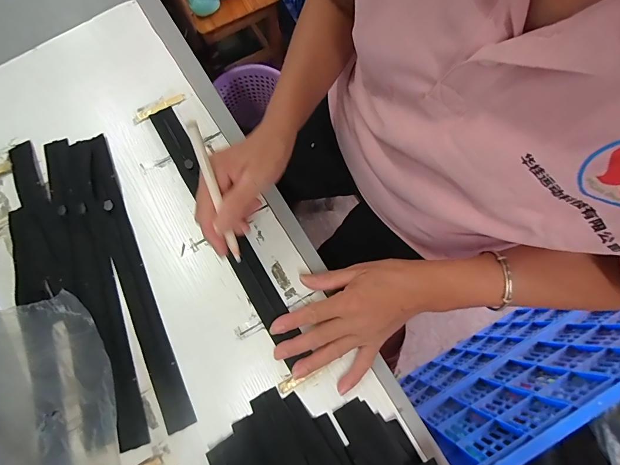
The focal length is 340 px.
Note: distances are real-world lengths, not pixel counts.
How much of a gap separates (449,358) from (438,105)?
3.025 ft

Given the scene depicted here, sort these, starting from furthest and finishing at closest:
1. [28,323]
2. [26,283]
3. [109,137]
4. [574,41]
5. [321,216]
[321,216] > [109,137] > [26,283] > [28,323] > [574,41]

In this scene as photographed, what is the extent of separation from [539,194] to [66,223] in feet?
1.498

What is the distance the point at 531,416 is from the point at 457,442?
4.82 inches

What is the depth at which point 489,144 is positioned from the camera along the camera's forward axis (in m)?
0.247

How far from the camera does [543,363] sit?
701 millimetres

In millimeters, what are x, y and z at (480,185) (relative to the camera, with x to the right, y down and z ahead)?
(129, -36, 271)

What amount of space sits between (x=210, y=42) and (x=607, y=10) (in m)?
0.919

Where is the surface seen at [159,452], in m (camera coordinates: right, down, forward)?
(-0.152, 0.221, 0.334)

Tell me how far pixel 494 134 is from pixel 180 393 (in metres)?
0.365

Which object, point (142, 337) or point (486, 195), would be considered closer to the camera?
point (486, 195)

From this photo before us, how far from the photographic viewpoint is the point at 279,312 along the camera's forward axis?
0.372m

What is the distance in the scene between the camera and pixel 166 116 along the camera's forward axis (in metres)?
0.427

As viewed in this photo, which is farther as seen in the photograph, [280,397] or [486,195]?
[280,397]

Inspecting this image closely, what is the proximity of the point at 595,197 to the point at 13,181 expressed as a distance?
1.837 ft

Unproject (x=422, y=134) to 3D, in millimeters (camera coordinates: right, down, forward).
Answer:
(94, -82, 296)

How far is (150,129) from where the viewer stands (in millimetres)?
418

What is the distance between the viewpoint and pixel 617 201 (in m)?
0.207

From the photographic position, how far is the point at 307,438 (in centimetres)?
33.1

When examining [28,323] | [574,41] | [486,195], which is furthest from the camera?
[28,323]

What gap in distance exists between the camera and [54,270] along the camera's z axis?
0.370 meters

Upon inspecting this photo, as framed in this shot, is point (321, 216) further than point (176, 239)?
Yes

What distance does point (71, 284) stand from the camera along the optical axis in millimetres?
368
